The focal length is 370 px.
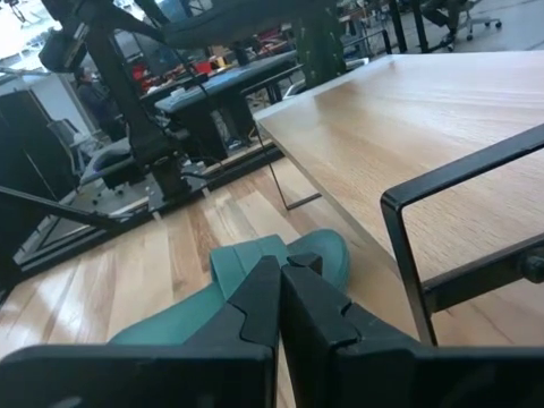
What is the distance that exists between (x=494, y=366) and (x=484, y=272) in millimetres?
96

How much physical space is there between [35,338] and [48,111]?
3691 mm

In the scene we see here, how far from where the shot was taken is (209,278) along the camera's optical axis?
461mm

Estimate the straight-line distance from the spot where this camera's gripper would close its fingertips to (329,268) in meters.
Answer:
0.247

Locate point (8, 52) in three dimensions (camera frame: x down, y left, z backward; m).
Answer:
(-1.485, 2.580, -3.389)

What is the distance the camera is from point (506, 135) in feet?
0.631

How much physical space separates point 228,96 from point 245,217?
0.706 m

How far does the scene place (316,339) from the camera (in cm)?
6.7

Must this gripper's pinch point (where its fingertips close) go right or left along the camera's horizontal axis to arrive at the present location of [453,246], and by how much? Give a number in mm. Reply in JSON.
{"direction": "right", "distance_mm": 62}

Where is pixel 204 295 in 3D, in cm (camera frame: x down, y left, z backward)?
(9.5, 7.1, -37.8)

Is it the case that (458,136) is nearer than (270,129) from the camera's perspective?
Yes

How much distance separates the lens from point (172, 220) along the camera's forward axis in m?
0.684

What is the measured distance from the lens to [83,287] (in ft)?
1.856

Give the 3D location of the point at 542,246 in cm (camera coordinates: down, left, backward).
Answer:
(1.3, -8.5, -12.2)

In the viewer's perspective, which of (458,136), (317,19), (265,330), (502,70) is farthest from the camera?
(317,19)

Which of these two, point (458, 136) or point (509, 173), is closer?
point (509, 173)

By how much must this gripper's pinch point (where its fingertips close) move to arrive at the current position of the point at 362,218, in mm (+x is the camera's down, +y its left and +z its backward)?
(-13, -39, -62)

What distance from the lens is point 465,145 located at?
0.199m

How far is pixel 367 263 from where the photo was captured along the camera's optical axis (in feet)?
1.243

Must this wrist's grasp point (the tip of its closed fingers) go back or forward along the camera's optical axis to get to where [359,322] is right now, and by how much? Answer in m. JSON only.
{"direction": "back", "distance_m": 0.042}

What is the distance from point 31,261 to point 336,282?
0.665m

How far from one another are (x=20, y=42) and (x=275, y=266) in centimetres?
444.2

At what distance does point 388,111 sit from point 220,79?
1.058 meters

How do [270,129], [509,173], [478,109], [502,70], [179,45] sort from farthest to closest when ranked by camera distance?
1. [270,129]
2. [179,45]
3. [502,70]
4. [478,109]
5. [509,173]

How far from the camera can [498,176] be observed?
6.41 inches

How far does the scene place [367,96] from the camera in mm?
358

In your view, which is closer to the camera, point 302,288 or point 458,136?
point 302,288
